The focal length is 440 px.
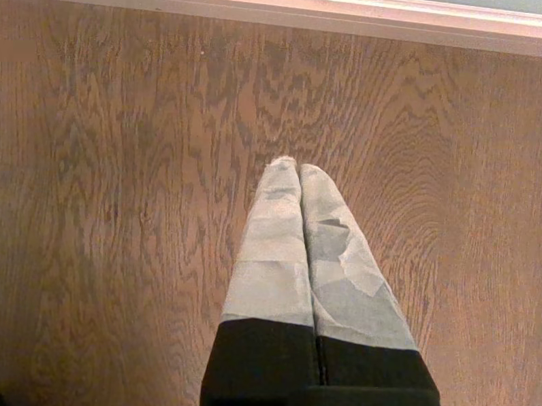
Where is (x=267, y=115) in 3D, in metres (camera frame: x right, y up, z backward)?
(-0.005, 0.119, -0.598)

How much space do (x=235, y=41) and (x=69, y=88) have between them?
235mm

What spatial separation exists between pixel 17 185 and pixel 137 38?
0.26m

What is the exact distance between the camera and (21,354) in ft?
1.93

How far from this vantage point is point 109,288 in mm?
592

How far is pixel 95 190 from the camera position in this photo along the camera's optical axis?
58.7 centimetres

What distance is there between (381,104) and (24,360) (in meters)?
0.61

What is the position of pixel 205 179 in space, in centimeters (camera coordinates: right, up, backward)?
(-9.0, 3.2, -59.6)

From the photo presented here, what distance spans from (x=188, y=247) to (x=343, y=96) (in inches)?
11.68

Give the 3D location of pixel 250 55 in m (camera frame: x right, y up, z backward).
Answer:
(-0.029, 0.201, -0.593)

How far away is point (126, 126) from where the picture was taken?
587 mm

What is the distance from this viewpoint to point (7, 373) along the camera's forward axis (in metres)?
0.59

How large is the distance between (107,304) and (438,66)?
1.851ft

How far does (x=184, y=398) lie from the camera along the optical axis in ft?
1.98

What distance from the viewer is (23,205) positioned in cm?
58.1

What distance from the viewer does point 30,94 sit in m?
0.58

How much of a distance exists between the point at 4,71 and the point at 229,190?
1.137ft

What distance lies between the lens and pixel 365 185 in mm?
611
